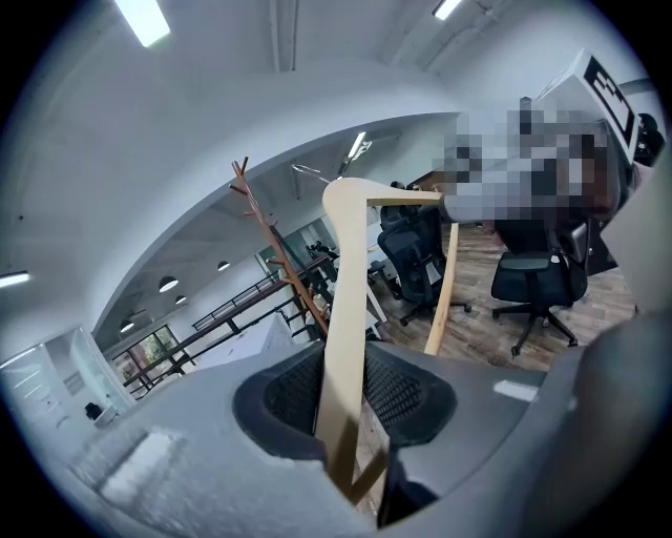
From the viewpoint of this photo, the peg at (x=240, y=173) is 0.628 metres away.
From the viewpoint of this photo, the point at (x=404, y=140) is 3.377 metres away.
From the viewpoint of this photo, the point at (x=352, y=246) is 0.121 metres away.
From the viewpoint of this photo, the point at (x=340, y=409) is 0.076 metres away.
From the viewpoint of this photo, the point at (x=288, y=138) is 1.320 metres away.
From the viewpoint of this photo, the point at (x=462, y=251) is 2.092 metres away.
